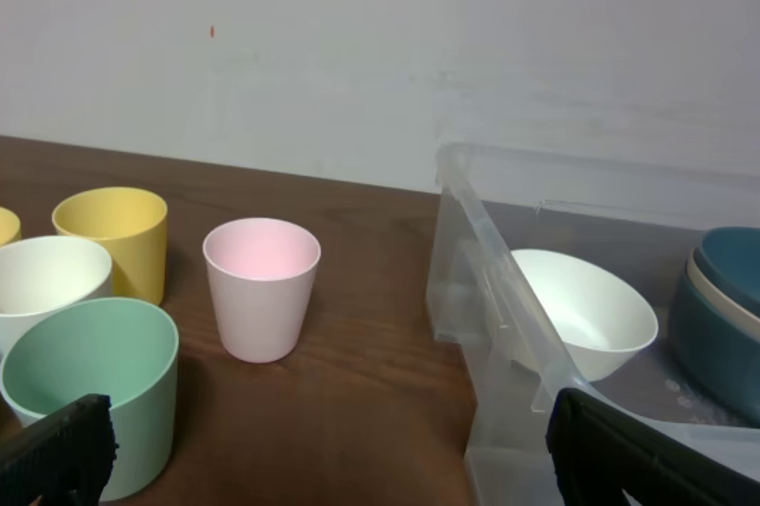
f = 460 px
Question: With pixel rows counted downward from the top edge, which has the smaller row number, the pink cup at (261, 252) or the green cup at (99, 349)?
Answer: The pink cup

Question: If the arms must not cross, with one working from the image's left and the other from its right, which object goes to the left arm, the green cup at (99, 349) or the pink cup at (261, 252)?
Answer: The green cup

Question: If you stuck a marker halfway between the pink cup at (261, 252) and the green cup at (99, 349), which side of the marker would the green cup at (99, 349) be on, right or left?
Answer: Left

